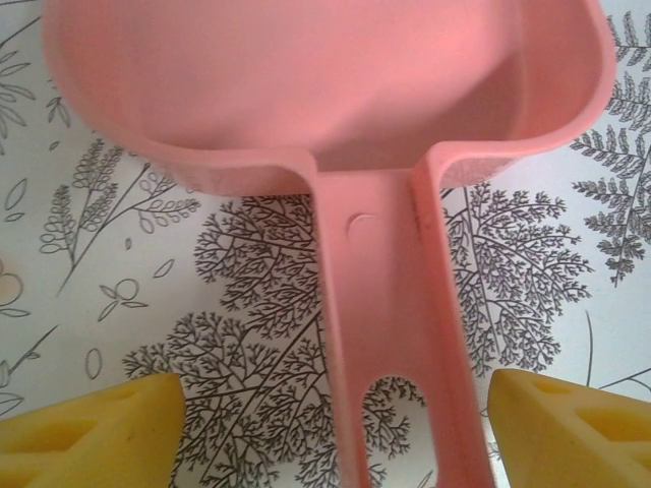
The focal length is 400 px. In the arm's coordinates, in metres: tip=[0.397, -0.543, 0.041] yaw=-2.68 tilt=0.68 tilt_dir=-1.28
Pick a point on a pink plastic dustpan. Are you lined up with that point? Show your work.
Pink plastic dustpan: at (305, 81)
Spot straight below the gripper: (336, 389)
Error right in the image ≈ -0.007 m
Error up in the image ≈ 0.087 m
Image right, in the arm's axes = (cos(yaw), sin(yaw)) = (cos(-2.68), sin(-2.68)) = (-0.895, -0.445)
Image up, in the arm's axes = (-sin(yaw), cos(yaw)) = (0.445, -0.895)
Move = error right * image right + error up * image up = -0.007 * (-0.895, -0.445) + 0.087 * (0.445, -0.895) = (0.045, -0.075) m
Target = tip + move = (0.397, -0.543) + (0.045, -0.075) = (0.442, -0.618) m
Length of the move = sqrt(0.045^2 + (-0.075)^2) = 0.087 m
Lined up (within 0.02 m)? 0.087 >= 0.02, so no
